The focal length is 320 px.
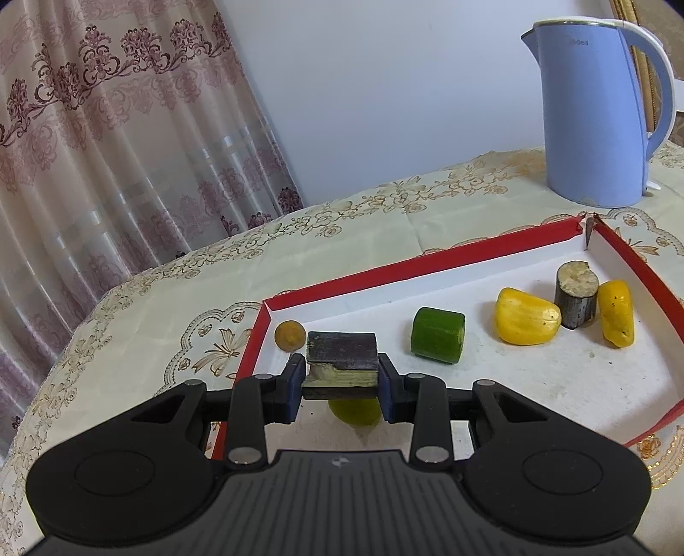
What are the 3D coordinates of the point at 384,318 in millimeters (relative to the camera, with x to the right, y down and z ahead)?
(37, 28, 262)

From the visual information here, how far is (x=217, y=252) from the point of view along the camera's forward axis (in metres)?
0.53

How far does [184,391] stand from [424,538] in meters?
0.08

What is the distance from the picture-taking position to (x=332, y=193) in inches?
48.54

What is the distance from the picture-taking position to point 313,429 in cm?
19.9

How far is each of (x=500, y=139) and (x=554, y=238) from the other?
87.4 centimetres

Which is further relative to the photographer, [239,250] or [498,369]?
[239,250]

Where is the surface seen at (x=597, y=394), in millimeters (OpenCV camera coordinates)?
(159, 68, 140)

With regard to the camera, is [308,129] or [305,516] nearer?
[305,516]

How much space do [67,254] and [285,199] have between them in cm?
88.1

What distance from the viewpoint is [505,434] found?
6.2cm

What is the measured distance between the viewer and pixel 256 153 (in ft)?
3.68

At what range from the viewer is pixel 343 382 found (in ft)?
0.43

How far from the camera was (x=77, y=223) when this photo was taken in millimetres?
627

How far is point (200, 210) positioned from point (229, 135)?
330 mm

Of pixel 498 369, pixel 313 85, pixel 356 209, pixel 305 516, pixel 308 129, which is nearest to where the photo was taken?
pixel 305 516

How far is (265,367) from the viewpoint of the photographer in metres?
0.25

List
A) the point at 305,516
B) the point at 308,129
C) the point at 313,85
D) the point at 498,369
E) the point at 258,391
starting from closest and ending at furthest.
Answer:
1. the point at 305,516
2. the point at 258,391
3. the point at 498,369
4. the point at 313,85
5. the point at 308,129

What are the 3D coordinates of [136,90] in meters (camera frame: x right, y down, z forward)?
(-0.595, -0.567, 0.664)

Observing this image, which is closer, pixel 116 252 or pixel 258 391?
pixel 258 391

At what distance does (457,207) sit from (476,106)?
73.4 cm

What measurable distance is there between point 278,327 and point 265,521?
0.737ft

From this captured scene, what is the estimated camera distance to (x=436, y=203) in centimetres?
40.6
